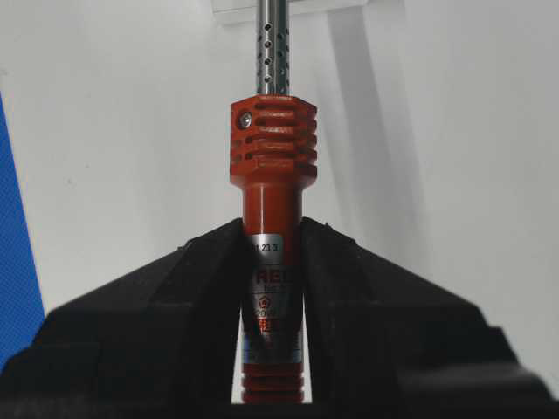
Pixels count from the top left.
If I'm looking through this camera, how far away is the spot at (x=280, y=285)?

147 mm

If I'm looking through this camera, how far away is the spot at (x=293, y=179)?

152 mm

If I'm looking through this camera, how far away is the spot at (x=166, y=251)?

213 mm

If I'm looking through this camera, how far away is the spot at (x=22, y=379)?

68 mm

